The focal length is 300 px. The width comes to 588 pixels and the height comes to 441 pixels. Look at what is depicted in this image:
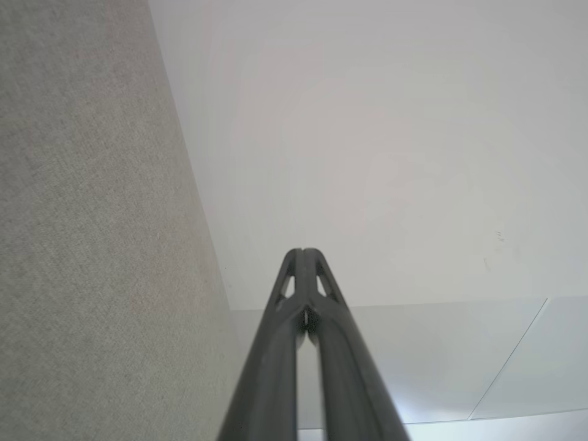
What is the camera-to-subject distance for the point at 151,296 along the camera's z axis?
0.28m

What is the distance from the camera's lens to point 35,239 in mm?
165

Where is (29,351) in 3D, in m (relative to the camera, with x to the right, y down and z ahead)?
(-0.141, 0.070, 0.162)

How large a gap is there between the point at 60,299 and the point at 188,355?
224 mm

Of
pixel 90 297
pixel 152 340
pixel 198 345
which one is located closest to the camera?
pixel 90 297

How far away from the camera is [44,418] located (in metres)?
0.17

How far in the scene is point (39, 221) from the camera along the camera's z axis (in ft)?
0.55

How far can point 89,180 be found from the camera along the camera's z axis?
0.21m

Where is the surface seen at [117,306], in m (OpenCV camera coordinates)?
(-0.134, 0.066, 0.234)

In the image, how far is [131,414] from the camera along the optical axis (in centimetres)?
25.1

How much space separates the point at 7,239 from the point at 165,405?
0.24 meters

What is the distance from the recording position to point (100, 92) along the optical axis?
221 mm

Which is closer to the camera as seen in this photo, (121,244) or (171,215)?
(121,244)

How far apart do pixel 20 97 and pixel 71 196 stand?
0.06 meters

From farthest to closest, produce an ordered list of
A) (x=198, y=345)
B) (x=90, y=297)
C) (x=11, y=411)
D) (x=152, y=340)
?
(x=198, y=345)
(x=152, y=340)
(x=90, y=297)
(x=11, y=411)

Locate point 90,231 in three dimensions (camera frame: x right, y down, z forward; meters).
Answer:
(-0.137, 0.007, 0.206)

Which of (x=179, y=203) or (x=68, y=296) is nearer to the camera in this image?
(x=68, y=296)

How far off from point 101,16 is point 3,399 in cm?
25.9

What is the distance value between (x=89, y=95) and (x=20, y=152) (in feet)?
0.24

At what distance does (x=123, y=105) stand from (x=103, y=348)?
0.19 m

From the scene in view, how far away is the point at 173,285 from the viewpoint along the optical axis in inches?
13.21

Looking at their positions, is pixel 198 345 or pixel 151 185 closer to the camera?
pixel 151 185

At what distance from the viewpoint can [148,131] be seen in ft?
0.96
